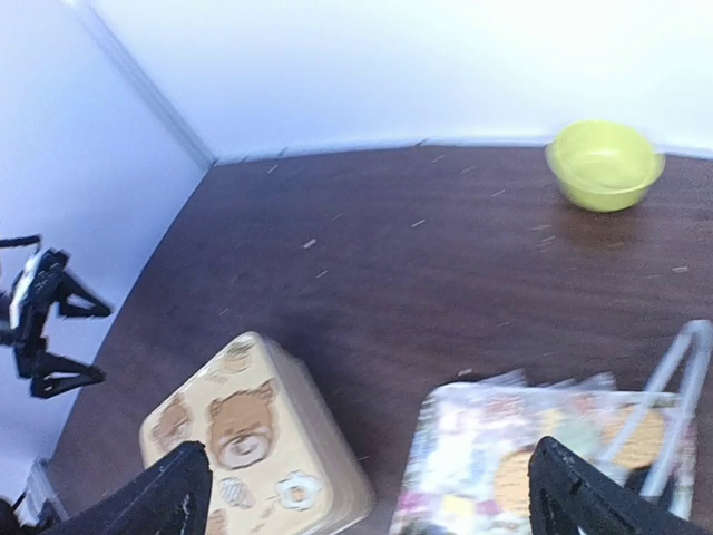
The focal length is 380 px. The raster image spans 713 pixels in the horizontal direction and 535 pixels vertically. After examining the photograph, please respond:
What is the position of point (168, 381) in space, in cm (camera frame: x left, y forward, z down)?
(25.0, 43.0, 15.1)

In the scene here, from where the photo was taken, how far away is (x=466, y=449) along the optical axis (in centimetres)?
25.7

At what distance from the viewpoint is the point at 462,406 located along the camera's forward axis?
0.889 ft

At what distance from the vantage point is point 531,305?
1.021 feet

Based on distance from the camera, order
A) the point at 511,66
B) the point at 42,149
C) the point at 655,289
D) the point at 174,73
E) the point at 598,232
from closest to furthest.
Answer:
the point at 655,289
the point at 598,232
the point at 511,66
the point at 42,149
the point at 174,73

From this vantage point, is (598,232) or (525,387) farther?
(598,232)

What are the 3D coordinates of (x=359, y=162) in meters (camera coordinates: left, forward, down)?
(0.004, 0.526, -0.146)

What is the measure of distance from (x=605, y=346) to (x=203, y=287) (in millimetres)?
493

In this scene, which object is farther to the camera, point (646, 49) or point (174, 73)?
point (174, 73)

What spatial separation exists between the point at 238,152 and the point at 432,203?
460mm

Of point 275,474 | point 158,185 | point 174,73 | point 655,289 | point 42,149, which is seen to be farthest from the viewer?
point 158,185

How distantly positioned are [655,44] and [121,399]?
799mm

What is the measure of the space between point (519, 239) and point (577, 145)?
0.128 m

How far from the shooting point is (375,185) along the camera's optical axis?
1.585 feet

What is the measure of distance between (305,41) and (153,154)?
1.367 ft

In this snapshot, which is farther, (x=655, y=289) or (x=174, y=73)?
(x=174, y=73)

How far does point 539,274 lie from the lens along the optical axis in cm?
32.4

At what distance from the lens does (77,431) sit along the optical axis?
0.450 metres

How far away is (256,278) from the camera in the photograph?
1.547ft

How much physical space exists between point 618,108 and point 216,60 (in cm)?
58.1

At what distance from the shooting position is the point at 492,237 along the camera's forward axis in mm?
368

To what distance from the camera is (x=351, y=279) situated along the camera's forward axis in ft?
1.344

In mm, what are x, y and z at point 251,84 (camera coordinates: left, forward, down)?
(179, 544, -291)
